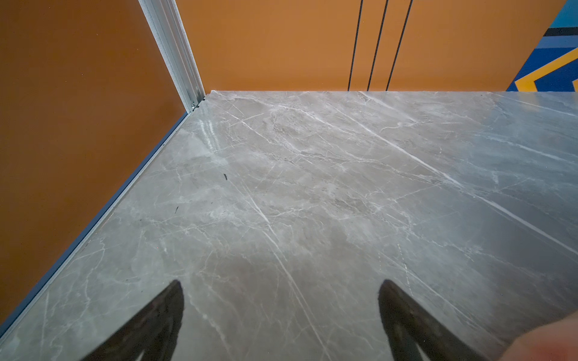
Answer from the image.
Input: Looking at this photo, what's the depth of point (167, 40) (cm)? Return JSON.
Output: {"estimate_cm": 38}
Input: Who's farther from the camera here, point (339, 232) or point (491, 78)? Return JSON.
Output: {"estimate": "point (491, 78)"}
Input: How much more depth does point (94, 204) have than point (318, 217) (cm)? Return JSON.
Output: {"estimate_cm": 6}
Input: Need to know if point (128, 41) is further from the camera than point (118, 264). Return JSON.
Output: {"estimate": true}
